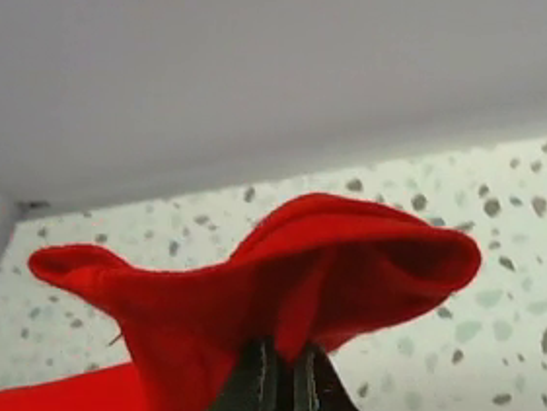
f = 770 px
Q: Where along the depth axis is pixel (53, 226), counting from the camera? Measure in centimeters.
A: Estimated at 99 cm.
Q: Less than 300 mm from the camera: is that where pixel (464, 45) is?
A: no
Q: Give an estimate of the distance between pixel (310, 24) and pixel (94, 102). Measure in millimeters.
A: I'd say 281 mm.
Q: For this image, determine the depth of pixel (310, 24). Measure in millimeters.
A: Depth: 675 mm.
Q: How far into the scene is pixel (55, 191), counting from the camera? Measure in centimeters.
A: The depth is 102 cm.
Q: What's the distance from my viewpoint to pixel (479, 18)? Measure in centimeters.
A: 63 cm, roughly.
